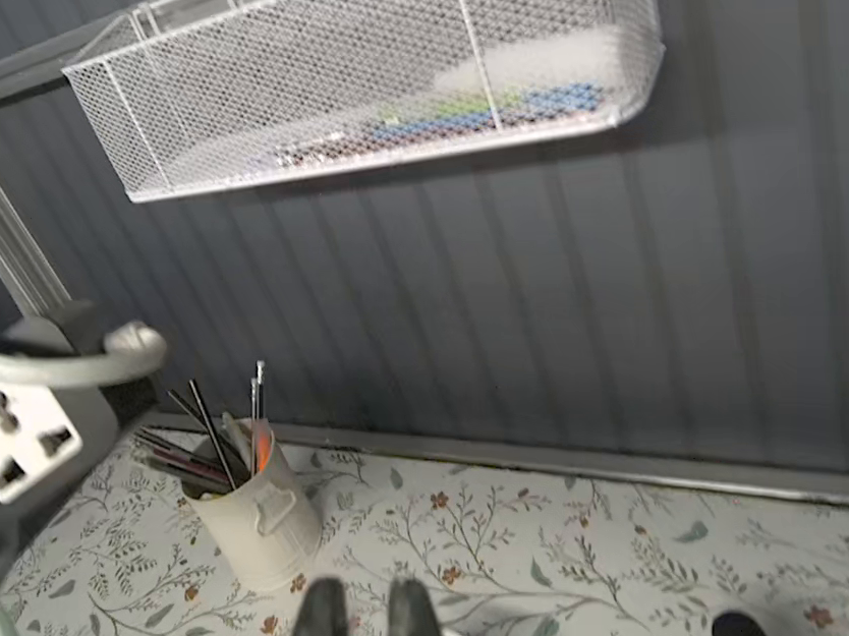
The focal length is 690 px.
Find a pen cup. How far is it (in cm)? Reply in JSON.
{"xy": [260, 520], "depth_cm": 59.0}
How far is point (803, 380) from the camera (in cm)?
50.3
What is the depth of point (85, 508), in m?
0.830
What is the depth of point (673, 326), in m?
0.528
